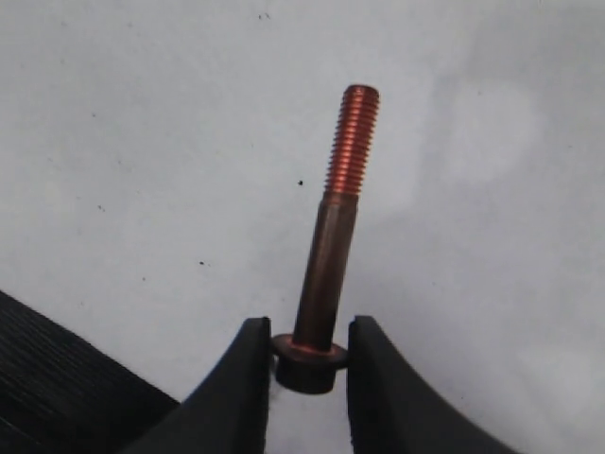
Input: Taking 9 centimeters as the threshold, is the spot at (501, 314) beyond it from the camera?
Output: Yep.
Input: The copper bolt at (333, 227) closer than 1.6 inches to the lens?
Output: Nope.
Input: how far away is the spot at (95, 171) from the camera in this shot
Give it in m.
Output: Around 0.201 meters.
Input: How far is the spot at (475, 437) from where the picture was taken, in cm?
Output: Around 6.4 centimeters.
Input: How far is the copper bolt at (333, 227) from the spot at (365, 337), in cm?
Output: Around 2.3 centimeters.
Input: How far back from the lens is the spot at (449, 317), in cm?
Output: Around 20.3 centimeters.
